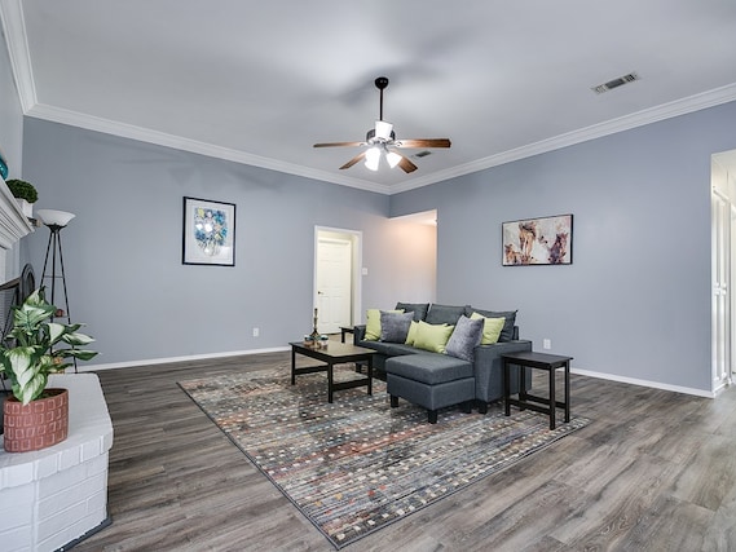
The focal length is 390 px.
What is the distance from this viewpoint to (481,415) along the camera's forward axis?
330cm

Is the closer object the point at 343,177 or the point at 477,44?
the point at 477,44

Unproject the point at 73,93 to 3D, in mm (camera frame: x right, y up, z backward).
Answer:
(-3078, 1900, -3882)

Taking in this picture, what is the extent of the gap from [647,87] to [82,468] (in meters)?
5.24

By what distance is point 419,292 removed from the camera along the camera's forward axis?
27.2 ft

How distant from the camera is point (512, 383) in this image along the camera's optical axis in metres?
3.56

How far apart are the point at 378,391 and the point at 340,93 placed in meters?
3.04

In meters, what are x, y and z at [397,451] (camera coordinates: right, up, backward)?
(0.19, -1.15, -2.54)

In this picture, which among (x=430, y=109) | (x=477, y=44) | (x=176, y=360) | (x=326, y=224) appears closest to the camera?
(x=477, y=44)

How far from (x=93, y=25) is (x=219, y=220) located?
9.45 ft

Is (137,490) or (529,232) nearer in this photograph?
(137,490)

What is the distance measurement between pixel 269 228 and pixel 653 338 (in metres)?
5.14

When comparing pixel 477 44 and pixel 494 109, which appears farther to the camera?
pixel 494 109

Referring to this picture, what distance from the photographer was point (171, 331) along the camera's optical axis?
5065 mm

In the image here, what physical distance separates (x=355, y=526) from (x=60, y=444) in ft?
4.38

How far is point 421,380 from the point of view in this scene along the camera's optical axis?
3136mm

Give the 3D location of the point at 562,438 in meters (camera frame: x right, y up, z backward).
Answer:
(1.38, -1.17, -2.84)

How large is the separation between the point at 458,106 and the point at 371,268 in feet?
12.2

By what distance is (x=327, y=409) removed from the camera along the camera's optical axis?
334 centimetres

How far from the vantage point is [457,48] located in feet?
10.4

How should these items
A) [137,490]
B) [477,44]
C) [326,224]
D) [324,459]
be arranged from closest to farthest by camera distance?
1. [137,490]
2. [324,459]
3. [477,44]
4. [326,224]

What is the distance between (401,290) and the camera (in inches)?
312

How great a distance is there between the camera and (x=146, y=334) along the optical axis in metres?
4.87
